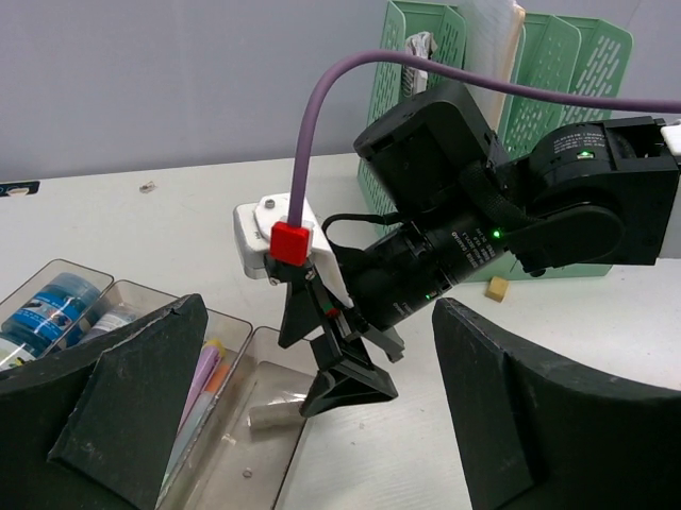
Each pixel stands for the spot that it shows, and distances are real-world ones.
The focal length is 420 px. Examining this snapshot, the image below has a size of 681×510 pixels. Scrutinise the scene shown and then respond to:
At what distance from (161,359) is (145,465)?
0.087 feet

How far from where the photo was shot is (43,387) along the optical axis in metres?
0.069

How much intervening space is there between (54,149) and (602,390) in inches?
29.15

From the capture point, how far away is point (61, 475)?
74 mm

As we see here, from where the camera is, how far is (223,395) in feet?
1.252

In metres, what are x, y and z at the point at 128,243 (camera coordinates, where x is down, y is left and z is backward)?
(-0.020, 0.273, -0.554)

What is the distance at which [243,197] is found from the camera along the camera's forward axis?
653 millimetres

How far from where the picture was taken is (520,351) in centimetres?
9.3

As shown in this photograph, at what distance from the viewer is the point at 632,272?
2.027 feet

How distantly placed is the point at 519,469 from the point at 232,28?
0.648m

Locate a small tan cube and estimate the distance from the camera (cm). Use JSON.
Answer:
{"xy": [496, 288], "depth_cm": 54.7}

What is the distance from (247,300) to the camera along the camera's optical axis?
50.7cm

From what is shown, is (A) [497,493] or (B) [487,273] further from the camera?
(B) [487,273]

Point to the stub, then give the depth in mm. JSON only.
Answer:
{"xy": [270, 417], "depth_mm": 404}

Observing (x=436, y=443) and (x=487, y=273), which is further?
(x=487, y=273)

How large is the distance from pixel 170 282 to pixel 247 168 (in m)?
0.275

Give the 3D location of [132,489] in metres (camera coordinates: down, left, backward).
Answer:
(0.055, 0.048, -0.099)

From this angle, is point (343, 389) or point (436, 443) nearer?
point (343, 389)

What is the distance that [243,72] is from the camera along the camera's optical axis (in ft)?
2.075
